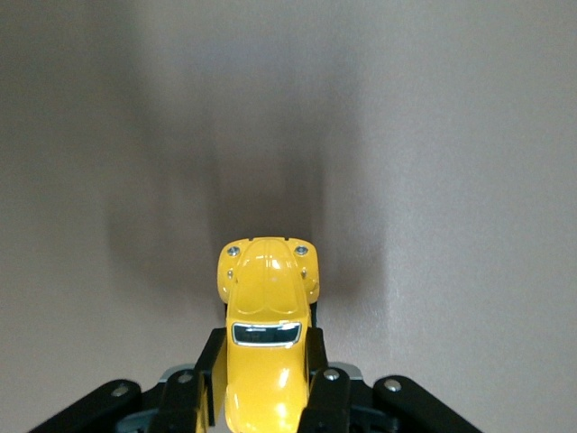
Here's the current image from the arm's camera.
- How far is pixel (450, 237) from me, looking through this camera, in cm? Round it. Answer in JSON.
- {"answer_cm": 17}
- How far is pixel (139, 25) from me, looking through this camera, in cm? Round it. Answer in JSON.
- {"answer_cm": 17}
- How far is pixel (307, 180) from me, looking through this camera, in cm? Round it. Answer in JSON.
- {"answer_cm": 17}
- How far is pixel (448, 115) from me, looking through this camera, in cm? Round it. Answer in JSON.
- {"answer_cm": 16}
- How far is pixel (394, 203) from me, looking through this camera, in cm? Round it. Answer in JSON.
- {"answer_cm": 17}
